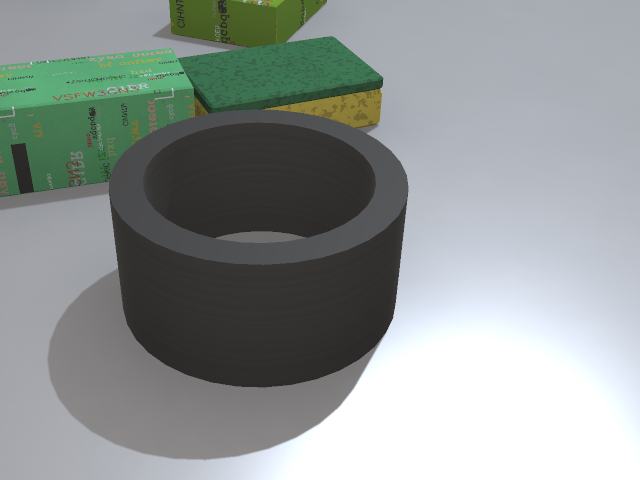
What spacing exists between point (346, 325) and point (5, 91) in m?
0.177

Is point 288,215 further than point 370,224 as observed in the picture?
Yes

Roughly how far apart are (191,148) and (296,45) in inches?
5.68

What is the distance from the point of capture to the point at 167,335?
267 mm

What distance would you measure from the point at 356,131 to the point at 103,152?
11.4cm

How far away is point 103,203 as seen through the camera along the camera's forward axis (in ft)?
1.154

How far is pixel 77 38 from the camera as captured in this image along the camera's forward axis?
1.617 ft

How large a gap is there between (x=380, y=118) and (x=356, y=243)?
18.4cm

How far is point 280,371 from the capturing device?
0.873ft

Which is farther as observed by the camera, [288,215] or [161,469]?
[288,215]

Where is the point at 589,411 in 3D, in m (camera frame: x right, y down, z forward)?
(0.084, 0.053, 0.266)

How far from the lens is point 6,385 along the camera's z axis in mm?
266

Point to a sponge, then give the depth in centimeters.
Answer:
(288, 81), 39.5 centimeters

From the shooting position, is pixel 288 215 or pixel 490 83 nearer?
pixel 288 215

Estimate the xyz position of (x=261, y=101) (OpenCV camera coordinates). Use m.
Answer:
(-0.026, -0.062, 0.381)

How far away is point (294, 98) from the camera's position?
0.387 m

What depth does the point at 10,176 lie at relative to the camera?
0.348 m

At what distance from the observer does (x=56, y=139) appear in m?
0.346
